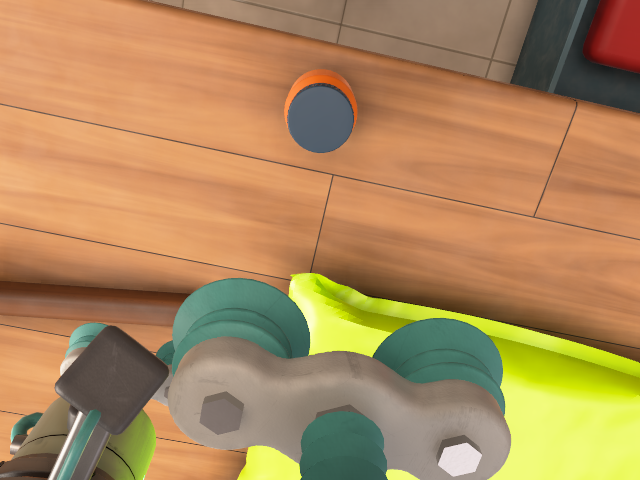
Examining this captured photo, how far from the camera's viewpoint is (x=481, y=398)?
4.28 inches

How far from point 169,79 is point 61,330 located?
30.1 cm

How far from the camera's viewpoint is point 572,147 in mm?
507

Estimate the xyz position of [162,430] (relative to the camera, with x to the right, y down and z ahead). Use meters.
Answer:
(-0.187, 0.226, 0.639)

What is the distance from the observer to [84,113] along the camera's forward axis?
498 millimetres

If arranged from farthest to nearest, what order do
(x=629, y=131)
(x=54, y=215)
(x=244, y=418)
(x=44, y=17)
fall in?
(x=54, y=215) → (x=629, y=131) → (x=44, y=17) → (x=244, y=418)

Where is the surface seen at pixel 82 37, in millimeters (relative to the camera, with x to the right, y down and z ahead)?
(-209, -178, 473)

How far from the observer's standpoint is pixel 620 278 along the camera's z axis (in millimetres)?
558

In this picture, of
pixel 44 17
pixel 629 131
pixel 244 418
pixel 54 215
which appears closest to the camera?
pixel 244 418

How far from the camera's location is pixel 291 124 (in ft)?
1.344

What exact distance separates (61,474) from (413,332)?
0.103 meters

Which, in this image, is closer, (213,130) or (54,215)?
(213,130)

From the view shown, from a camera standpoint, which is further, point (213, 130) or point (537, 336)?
point (537, 336)

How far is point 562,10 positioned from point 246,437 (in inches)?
44.19

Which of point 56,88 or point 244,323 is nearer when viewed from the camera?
point 244,323

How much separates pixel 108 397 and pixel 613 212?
20.45 inches

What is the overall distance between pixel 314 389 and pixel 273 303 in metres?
0.025

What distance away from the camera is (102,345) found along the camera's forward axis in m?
0.155

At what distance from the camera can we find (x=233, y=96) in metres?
0.491

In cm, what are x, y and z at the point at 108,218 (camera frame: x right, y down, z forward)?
(-21.1, -2.1, 53.7)

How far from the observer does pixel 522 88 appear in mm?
492

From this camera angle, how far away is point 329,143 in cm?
41.5

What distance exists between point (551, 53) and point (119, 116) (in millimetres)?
849
